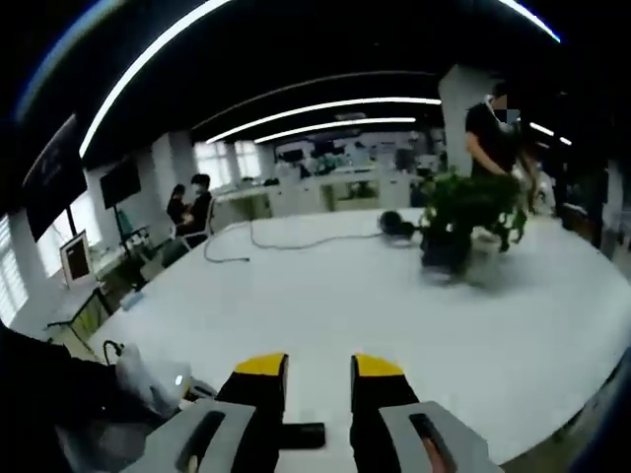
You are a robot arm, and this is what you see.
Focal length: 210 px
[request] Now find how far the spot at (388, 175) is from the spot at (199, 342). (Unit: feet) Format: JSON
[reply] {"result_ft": 8.9}
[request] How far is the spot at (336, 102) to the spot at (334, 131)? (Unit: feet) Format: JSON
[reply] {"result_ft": 2.3}
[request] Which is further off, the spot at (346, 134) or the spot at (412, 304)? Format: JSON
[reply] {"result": "spot at (346, 134)"}
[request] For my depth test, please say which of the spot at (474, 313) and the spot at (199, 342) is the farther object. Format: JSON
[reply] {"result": "spot at (199, 342)"}
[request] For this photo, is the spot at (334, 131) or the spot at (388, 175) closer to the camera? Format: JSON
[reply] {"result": "spot at (388, 175)"}
